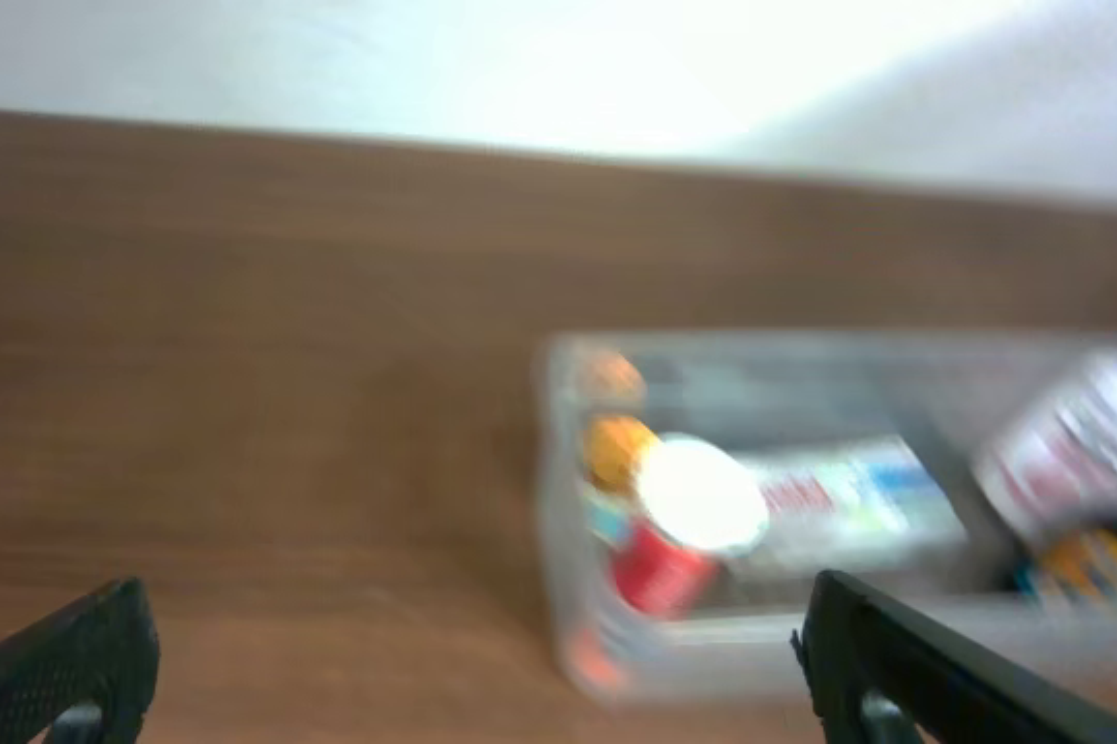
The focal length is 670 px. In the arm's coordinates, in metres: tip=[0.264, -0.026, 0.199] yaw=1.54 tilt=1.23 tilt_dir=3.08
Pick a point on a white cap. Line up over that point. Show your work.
White cap: at (702, 503)
Where the gripper would land: below the image
Error right in the image ≈ 0.071 m
Error up in the image ≈ 0.068 m
Image right, in the arm's axes = (cos(yaw), sin(yaw)) = (cos(1.54), sin(1.54)) = (0.031, 1.000)
Image up, in the arm's axes = (-sin(yaw), cos(yaw)) = (-1.000, 0.031)
Move = error right × image right + error up × image up = 0.071 × (0.031, 1.000) + 0.068 × (-1.000, 0.031) = (-0.066, 0.073) m
Target = tip + move = (0.264, -0.026) + (-0.066, 0.073) = (0.198, 0.047) m
Length of the move = √((-0.066)² + 0.073²) = 0.098 m
Lined up to begin with (within 0.02 m)? 0.098 ≥ 0.02, so no
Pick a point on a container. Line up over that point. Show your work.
Container: at (758, 391)
Where the gripper would land: below the image
Error right in the image ≈ 0.145 m
Error up in the image ≈ 0.177 m
Image right, in the arm's axes = (cos(yaw), sin(yaw)) = (cos(1.54), sin(1.54)) = (0.031, 1.000)
Image up, in the arm's axes = (-sin(yaw), cos(yaw)) = (-1.000, 0.031)
Move = error right × image right + error up × image up = 0.145 × (0.031, 1.000) + 0.177 × (-1.000, 0.031) = (-0.173, 0.150) m
Target = tip + move = (0.264, -0.026) + (-0.173, 0.150) = (0.091, 0.124) m
Length of the move = √((-0.173)² + 0.150²) = 0.229 m
Lined up to begin with (within 0.02 m)? 0.229 ≥ 0.02, so no
